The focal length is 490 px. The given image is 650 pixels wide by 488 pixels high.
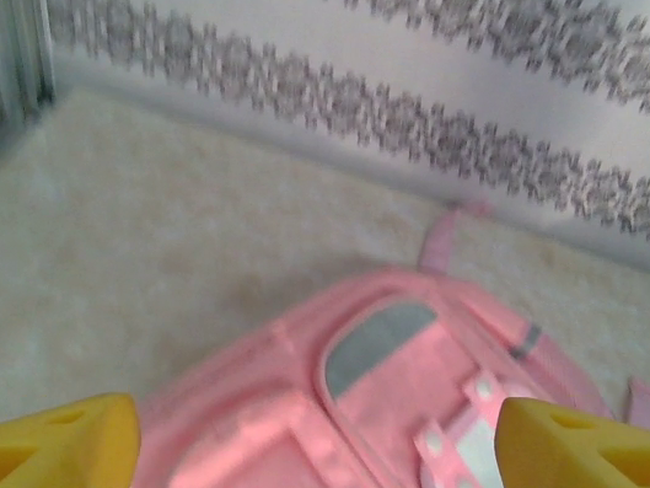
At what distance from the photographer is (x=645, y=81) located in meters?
0.447

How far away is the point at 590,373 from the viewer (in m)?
0.456

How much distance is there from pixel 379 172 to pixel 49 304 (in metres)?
0.358

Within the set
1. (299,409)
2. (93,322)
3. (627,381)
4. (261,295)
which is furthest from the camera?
(627,381)

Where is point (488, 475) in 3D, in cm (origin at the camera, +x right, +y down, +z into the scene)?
(10.1, 14.3, 30.0)

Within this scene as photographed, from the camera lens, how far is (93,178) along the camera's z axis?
442mm

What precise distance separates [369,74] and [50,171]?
1.029 ft

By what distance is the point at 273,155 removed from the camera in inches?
21.08

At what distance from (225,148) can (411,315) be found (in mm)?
284

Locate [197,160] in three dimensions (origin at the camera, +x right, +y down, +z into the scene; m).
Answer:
(-0.132, -0.086, 0.496)

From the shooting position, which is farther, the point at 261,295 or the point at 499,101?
the point at 499,101

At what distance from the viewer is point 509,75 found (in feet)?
1.509

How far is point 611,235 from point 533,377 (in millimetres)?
291

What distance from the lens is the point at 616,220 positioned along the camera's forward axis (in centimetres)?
55.7

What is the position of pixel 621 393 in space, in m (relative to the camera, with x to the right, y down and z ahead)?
(0.275, 0.139, 0.451)

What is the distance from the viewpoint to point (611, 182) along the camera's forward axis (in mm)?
524

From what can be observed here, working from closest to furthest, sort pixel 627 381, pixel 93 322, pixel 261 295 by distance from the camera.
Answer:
pixel 93 322
pixel 261 295
pixel 627 381

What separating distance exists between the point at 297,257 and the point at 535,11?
0.981 ft

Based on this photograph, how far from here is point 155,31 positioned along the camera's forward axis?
473 millimetres

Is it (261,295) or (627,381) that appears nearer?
(261,295)

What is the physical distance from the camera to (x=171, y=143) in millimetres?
503

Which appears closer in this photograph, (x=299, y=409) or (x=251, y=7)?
(x=299, y=409)

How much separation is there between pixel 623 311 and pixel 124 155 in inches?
21.66
